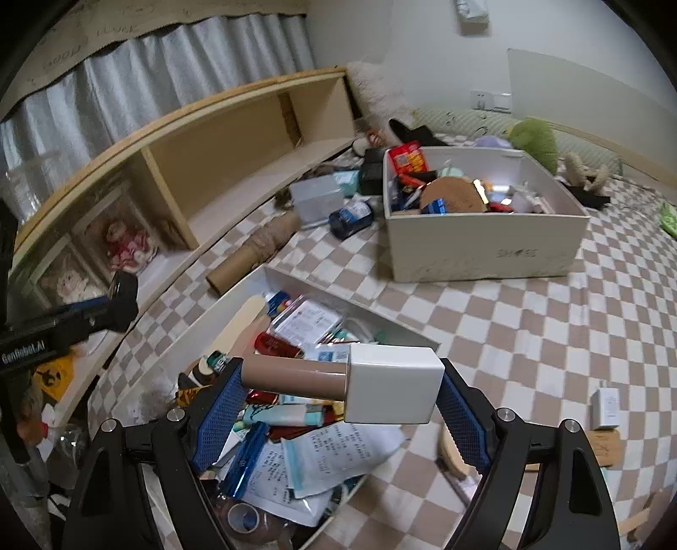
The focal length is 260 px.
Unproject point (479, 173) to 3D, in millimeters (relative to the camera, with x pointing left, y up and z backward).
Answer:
(-288, 246, -450)

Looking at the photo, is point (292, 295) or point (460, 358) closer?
point (460, 358)

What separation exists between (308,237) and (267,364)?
394mm

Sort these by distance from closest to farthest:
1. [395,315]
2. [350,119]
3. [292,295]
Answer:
[395,315] → [292,295] → [350,119]

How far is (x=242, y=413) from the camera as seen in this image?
0.229 metres

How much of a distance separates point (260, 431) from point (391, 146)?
72.0 centimetres

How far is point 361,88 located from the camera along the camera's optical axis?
2.231ft

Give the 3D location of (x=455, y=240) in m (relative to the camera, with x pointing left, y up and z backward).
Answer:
(-0.146, 0.065, -0.305)

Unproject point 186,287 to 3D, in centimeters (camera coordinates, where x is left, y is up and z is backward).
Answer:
(29.4, 0.8, -43.8)

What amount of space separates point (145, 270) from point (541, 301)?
2.415 feet

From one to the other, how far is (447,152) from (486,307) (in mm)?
321

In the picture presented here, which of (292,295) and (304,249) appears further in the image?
(304,249)

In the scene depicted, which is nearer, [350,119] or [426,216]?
[426,216]

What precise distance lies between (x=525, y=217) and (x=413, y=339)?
21.1cm

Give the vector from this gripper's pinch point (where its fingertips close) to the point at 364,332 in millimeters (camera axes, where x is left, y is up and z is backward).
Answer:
(-26, -11, -169)

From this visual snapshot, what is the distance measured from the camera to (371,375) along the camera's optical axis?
0.094 metres

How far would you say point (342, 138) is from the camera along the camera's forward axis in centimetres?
85.8

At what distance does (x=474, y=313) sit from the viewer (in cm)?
31.1

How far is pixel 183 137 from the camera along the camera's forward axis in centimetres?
55.1

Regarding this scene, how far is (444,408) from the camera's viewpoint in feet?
0.291

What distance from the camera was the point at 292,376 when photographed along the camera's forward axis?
99mm

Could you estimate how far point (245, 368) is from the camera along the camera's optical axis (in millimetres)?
102

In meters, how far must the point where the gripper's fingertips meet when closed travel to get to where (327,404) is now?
0.115

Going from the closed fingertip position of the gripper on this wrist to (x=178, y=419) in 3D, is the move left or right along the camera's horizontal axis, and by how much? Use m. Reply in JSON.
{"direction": "left", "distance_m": 0.052}

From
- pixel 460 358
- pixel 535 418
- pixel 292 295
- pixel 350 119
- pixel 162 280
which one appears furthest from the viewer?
pixel 350 119

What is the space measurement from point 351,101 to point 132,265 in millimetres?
864

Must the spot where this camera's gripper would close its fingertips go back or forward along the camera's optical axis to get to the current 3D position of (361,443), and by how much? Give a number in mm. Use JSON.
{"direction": "forward", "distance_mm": 53}
